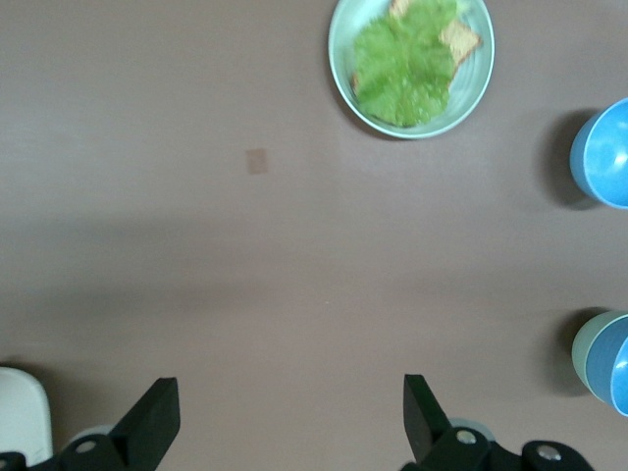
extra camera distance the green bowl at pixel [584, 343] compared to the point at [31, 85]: 8.2 cm.
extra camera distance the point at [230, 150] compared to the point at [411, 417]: 32.4 cm.
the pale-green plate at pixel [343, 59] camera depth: 44.3 cm.
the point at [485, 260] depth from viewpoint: 51.6 cm.
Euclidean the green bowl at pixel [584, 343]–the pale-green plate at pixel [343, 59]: 48.6 cm.
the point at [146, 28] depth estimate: 42.9 cm.
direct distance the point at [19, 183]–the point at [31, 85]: 11.2 cm.
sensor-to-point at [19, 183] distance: 44.0 cm.
